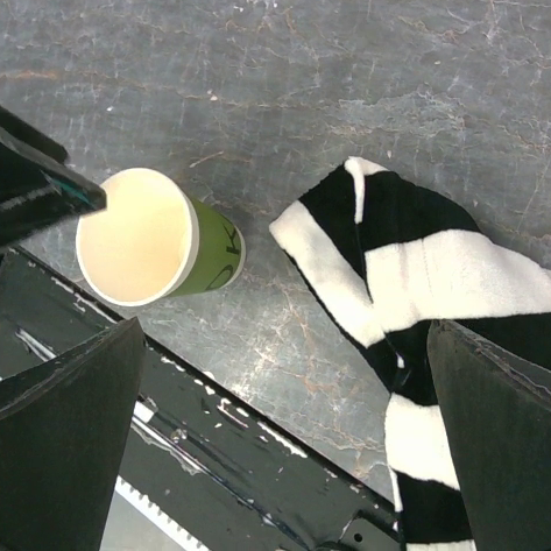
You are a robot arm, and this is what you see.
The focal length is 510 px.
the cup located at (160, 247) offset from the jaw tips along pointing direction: 14.0 centimetres
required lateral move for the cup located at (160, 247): Left
